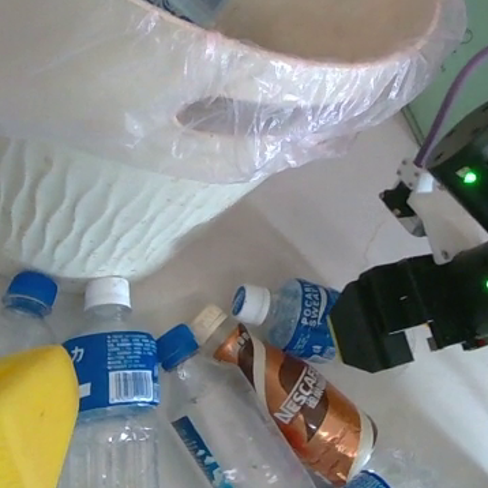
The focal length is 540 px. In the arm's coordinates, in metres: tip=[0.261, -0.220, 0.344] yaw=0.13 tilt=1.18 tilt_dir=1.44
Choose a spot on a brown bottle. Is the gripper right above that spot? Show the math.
Brown bottle: pixel (326, 430)
Going straight down, the gripper lands: below the image
Offset right in the image ≈ 0.184 m
Offset up in the image ≈ 0.061 m
Image right, in the arm's axes = (cos(yaw), sin(yaw)) = (cos(0.13), sin(0.13)) = (0.992, 0.130)
Image up, in the arm's axes = (-sin(yaw), cos(yaw)) = (-0.130, 0.992)
Move = offset right × image right + offset up × image up = 0.184 × (0.992, 0.130) + 0.061 × (-0.130, 0.992) = (0.175, 0.084) m
Goal = tip + move = (0.261, -0.220) + (0.175, 0.084) = (0.436, -0.136) m
Distance to move = √(0.175² + 0.084²) = 0.194 m
Lined up (within 0.02 m)? 0.194 ≥ 0.02, so no
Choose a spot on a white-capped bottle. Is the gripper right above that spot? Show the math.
White-capped bottle: pixel (289, 314)
Going straight down, the gripper lands: below the image
Offset right in the image ≈ 0.154 m
Offset up in the image ≈ 0.143 m
Image right, in the arm's axes = (cos(yaw), sin(yaw)) = (cos(0.13), sin(0.13)) = (0.992, 0.130)
Image up, in the arm's axes = (-sin(yaw), cos(yaw)) = (-0.130, 0.992)
Move = offset right × image right + offset up × image up = 0.154 × (0.992, 0.130) + 0.143 × (-0.130, 0.992) = (0.134, 0.162) m
Goal = tip + move = (0.261, -0.220) + (0.134, 0.162) = (0.395, -0.058) m
Distance to move = √(0.134² + 0.162²) = 0.210 m
Lined up (within 0.02 m)? 0.210 ≥ 0.02, so no
